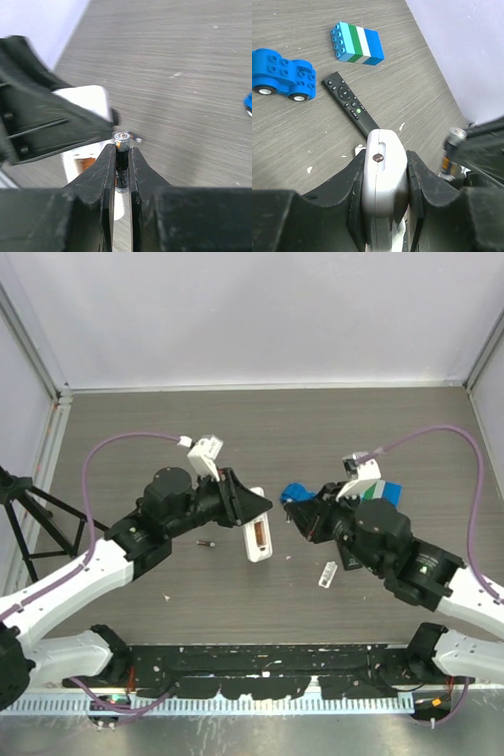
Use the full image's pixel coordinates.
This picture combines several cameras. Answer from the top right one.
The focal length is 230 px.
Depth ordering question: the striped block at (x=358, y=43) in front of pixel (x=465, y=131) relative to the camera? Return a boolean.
False
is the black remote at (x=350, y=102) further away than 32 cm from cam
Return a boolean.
True
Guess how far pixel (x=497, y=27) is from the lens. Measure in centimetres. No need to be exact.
58 cm.
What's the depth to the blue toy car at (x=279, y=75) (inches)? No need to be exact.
13 in.
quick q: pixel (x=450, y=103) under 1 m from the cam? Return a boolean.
True
